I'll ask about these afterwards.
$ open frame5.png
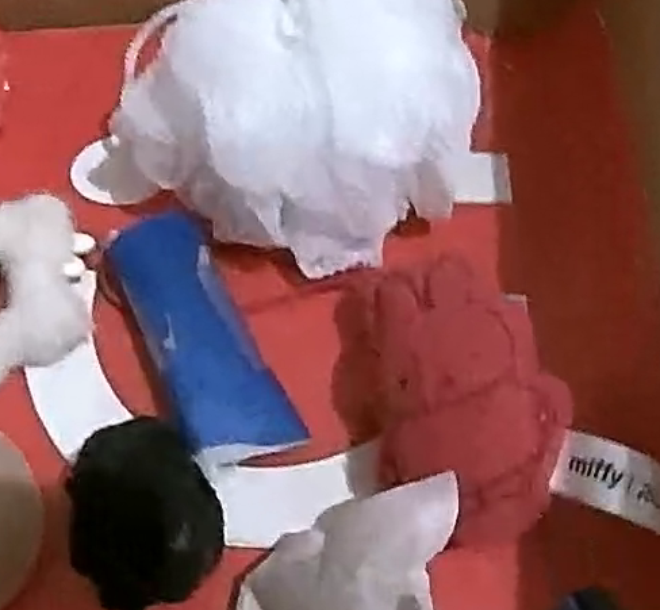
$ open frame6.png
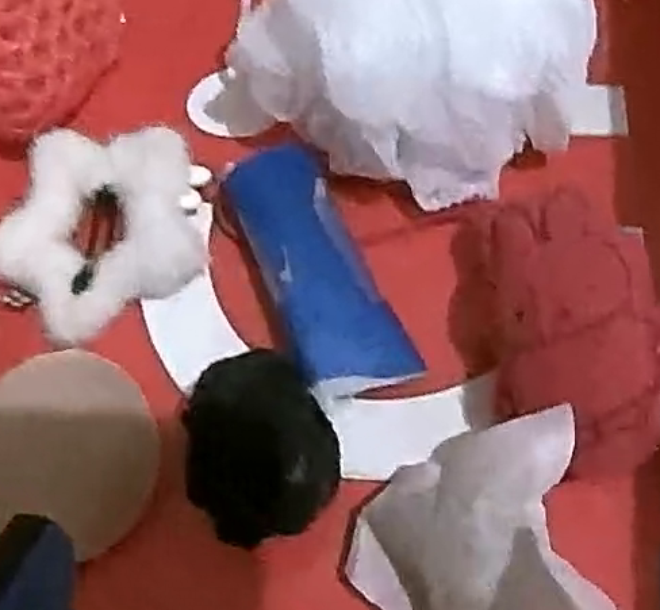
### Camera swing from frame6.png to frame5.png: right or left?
right

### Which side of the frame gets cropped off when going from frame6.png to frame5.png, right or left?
left

